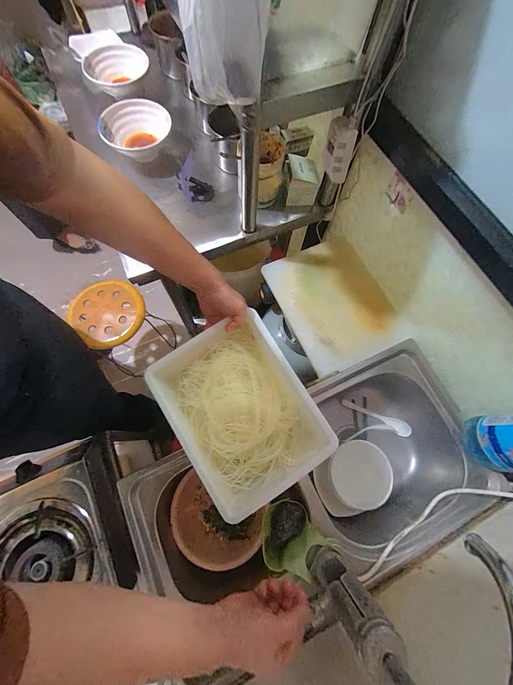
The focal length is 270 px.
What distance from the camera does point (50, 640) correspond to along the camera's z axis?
0.286 meters

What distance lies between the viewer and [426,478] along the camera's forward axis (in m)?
0.665

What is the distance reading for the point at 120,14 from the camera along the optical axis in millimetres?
1512

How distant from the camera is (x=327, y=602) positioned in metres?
0.435

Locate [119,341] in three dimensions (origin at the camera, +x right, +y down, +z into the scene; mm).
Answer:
(-527, -4, 1034)

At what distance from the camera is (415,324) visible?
733 mm

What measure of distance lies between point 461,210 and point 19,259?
1.937 metres

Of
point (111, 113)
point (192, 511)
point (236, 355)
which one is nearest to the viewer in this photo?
point (236, 355)

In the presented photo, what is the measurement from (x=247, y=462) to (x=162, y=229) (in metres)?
0.434

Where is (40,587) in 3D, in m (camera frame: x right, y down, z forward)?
(-0.257, 0.291, 0.320)

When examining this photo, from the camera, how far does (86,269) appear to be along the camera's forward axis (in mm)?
1587

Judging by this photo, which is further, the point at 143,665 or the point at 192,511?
the point at 192,511

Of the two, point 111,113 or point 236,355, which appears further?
point 111,113

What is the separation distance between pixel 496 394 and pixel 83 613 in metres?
0.834

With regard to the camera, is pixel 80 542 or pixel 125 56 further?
pixel 125 56

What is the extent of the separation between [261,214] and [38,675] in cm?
88.3

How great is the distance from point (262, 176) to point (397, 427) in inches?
29.73

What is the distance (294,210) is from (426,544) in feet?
2.768

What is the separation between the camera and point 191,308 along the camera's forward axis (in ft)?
4.038

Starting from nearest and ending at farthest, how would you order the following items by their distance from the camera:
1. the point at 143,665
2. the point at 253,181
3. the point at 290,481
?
the point at 143,665
the point at 290,481
the point at 253,181

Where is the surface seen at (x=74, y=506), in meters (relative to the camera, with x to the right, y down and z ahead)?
(-0.422, 0.379, 0.622)

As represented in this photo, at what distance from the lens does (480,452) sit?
1.911 feet

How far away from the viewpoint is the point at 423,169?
0.525 meters
